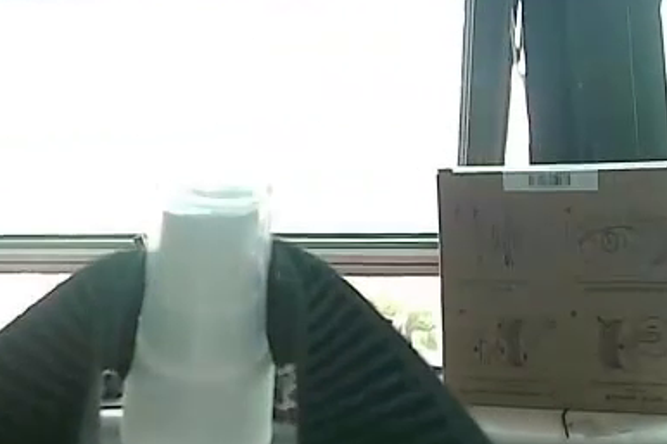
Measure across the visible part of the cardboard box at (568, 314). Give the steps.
Physical span ≈ 18.6 cm
Opposite edges: (565, 166), (571, 406)
Span in the image = √((571 − 565)² + (406 − 166)²) = 240 px
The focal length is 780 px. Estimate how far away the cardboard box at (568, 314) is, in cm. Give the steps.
Distance from the camera = focal length × physical span ÷ span in the image = 780 × 18.6 ÷ 240 = 60.5 cm
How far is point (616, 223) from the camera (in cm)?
60.7
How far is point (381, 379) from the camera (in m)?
0.10
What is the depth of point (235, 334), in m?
0.12
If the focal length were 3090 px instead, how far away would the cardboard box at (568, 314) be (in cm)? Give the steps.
Distance from the camera = focal length × physical span ÷ span in the image = 3090 × 18.6 ÷ 240 = 239.5 cm
